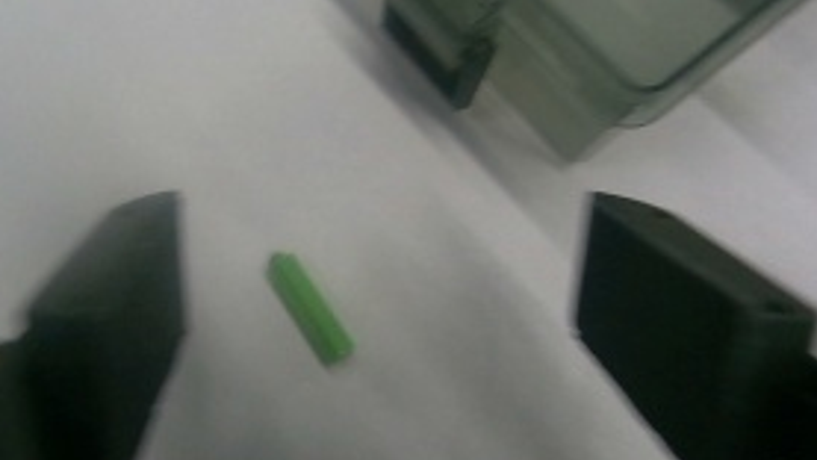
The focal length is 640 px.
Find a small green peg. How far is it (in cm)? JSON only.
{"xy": [311, 311], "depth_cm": 13.3}
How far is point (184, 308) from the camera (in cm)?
9.6
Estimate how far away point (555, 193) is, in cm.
13.7
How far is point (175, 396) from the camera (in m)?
0.135
